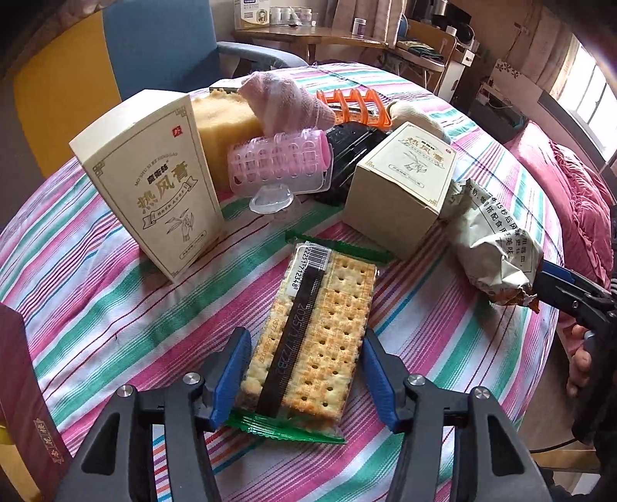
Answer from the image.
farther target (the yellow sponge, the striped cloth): the yellow sponge
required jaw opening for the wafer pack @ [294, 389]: 1.8 inches
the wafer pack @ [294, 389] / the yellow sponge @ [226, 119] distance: 6.6 inches
